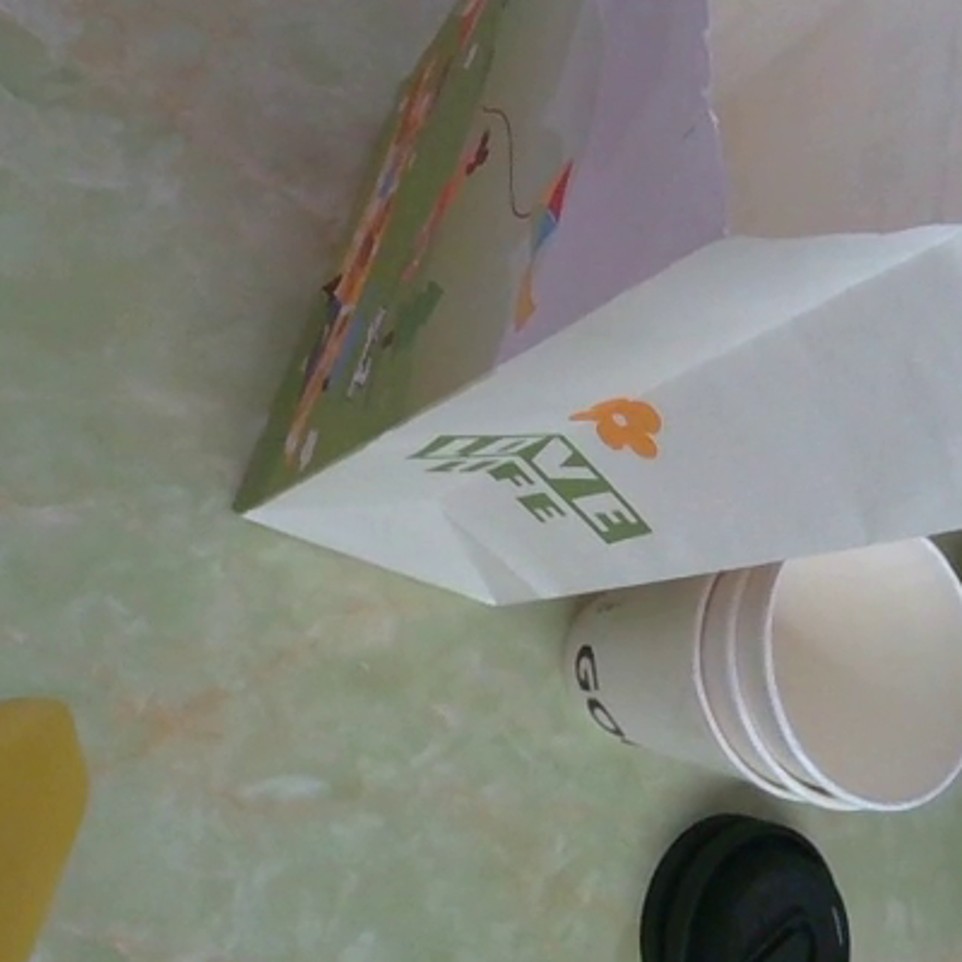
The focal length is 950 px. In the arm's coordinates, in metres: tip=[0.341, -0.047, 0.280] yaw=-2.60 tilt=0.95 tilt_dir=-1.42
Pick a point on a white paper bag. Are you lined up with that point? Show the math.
White paper bag: pixel (778, 301)
Spot straight below the gripper: (181, 713)
Offset right in the picture ≈ 0.060 m
Offset up in the picture ≈ 0.068 m
Picture right, in the arm's axes = (cos(yaw), sin(yaw)) = (cos(-2.60), sin(-2.60)) = (-0.857, -0.516)
Picture up, in the arm's axes = (-sin(yaw), cos(yaw)) = (0.516, -0.857)
Move = offset right × picture right + offset up × picture up = 0.060 × (-0.857, -0.516) + 0.068 × (0.516, -0.857) = (-0.016, -0.089) m
New position = tip + move = (0.341, -0.047) + (-0.016, -0.089) = (0.325, -0.136) m
Length of the move = √((-0.016)² + (-0.089)²) = 0.090 m
Lined up (within 0.02 m)? 0.090 ≥ 0.02, so no
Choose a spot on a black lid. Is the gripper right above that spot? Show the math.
Black lid: pixel (741, 905)
Spot straight below the gripper: (181, 713)
Offset right in the picture ≈ 0.205 m
Offset up in the picture ≈ -0.066 m
Picture right, in the arm's axes = (cos(yaw), sin(yaw)) = (cos(-2.60), sin(-2.60)) = (-0.857, -0.516)
Picture up, in the arm's axes = (-sin(yaw), cos(yaw)) = (0.516, -0.857)
Move = offset right × picture right + offset up × picture up = 0.205 × (-0.857, -0.516) + (-0.066) × (0.516, -0.857) = (-0.210, -0.049) m
New position = tip + move = (0.341, -0.047) + (-0.210, -0.049) = (0.131, -0.096) m
Length of the move = √((-0.210)² + (-0.049)²) = 0.216 m
Lined up (within 0.02 m)? 0.216 ≥ 0.02, so no
